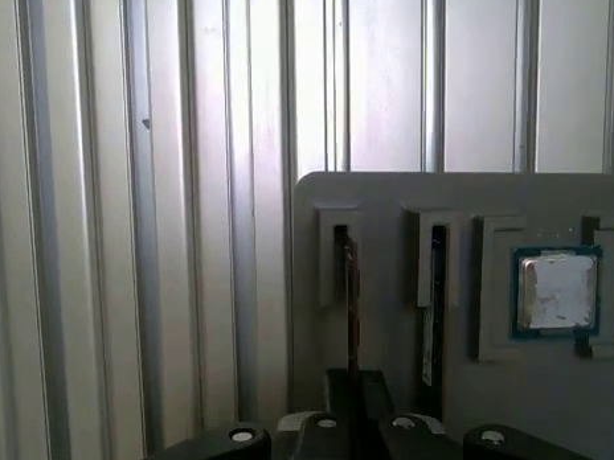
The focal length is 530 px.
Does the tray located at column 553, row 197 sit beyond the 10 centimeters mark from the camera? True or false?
True.

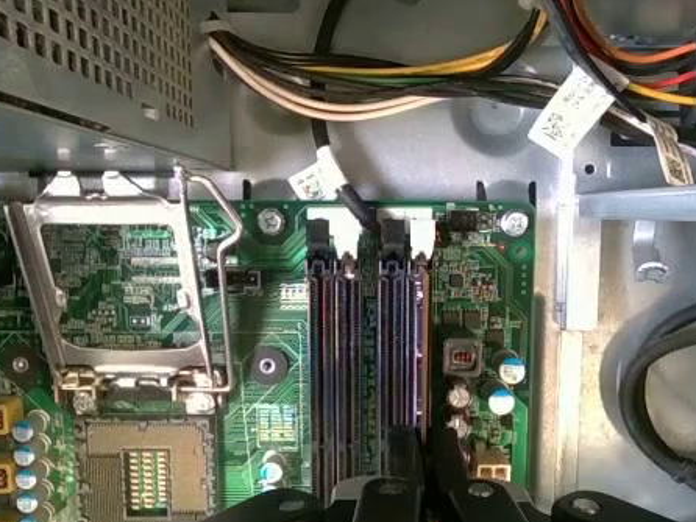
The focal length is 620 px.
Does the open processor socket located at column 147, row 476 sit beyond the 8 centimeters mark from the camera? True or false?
True.

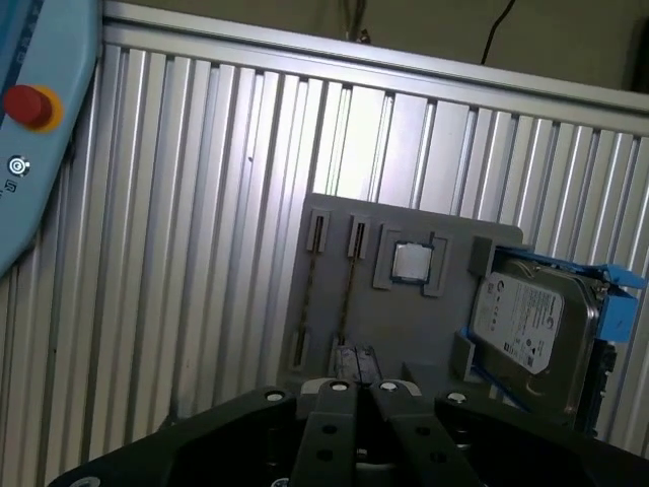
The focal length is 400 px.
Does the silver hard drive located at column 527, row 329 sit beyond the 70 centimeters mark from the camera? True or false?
False.

